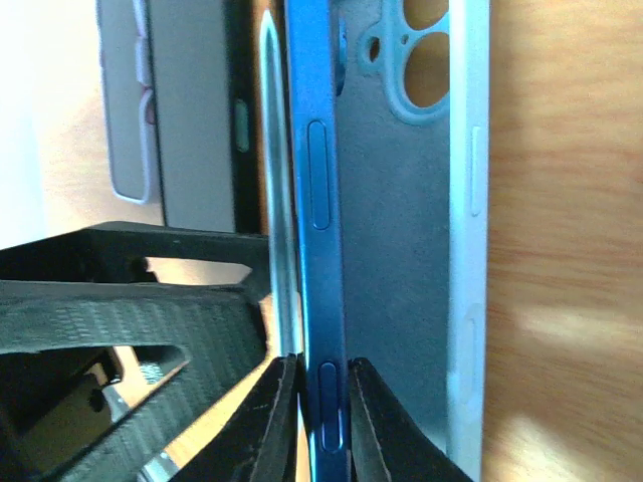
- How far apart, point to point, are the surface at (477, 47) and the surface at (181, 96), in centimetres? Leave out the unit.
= 13.6
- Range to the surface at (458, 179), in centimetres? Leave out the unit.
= 8.0
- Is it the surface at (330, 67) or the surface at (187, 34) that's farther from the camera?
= surface at (187, 34)
